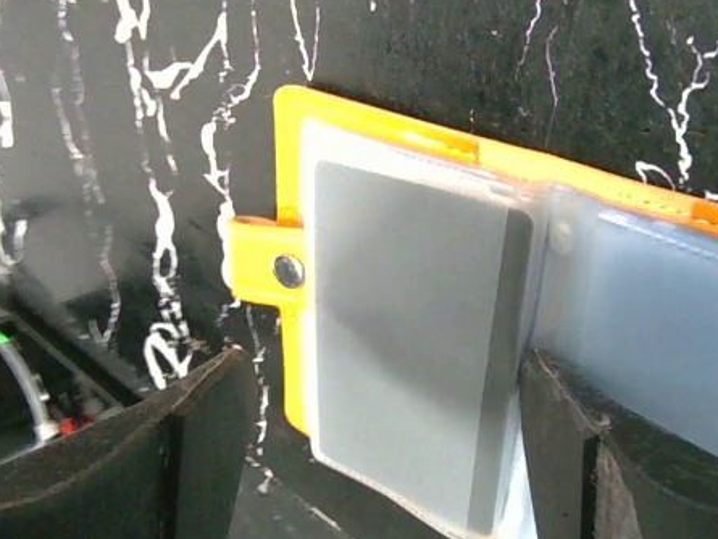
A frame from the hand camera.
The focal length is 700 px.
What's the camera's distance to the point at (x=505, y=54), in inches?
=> 5.2
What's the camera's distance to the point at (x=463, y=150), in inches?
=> 5.6
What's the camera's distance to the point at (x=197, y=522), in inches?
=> 4.5
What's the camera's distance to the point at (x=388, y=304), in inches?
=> 6.4
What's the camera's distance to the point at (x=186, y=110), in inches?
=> 8.2
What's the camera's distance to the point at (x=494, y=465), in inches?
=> 6.3
